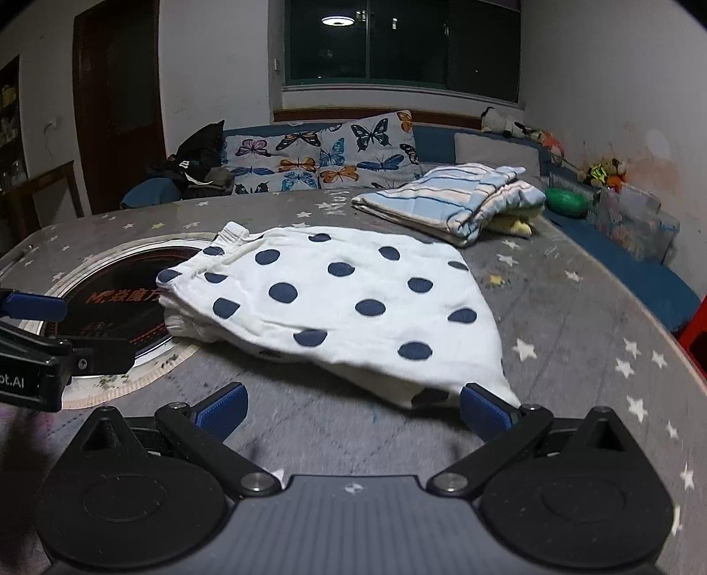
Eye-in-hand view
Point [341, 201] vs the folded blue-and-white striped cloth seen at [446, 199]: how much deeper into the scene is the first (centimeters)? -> 11.7 cm
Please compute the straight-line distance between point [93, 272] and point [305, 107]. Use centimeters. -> 218.7 cm
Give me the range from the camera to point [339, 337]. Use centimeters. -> 19.5 cm
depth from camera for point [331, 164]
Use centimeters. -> 171.0 cm
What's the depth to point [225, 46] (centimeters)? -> 146.8 cm
